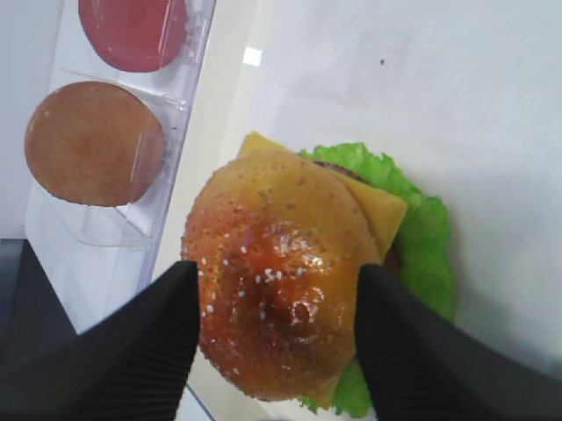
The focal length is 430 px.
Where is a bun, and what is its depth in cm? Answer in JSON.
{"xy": [277, 237], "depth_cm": 13.2}
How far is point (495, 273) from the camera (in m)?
0.155
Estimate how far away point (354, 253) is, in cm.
13.0
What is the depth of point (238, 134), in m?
0.282
